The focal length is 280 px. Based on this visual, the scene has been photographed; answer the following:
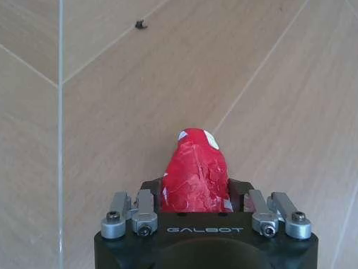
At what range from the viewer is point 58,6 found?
0.287 metres

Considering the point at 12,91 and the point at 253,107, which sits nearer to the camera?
the point at 12,91

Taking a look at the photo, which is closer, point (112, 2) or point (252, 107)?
point (252, 107)

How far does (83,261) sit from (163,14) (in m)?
0.258

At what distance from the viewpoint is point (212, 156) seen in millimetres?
187

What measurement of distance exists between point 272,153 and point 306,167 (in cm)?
3.6

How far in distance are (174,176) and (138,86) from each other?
0.379ft

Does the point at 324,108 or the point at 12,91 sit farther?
the point at 324,108

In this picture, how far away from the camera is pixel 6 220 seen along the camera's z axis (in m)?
0.199

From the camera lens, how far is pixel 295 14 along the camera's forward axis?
0.355 meters

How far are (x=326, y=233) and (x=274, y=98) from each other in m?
0.137

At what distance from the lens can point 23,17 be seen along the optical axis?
0.897ft

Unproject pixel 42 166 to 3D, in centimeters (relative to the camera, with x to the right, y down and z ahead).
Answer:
(-10.7, 2.5, 21.8)

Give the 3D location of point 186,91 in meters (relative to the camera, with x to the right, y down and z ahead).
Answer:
(0.007, -0.043, 0.273)

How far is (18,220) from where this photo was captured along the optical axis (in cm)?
20.0

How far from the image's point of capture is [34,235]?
19.8 centimetres

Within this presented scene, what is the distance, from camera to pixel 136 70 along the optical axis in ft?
0.892

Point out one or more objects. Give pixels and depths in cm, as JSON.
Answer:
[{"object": "red wrapper", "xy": [195, 177], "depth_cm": 17.9}, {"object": "floorboards", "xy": [101, 95], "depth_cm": 25.3}]
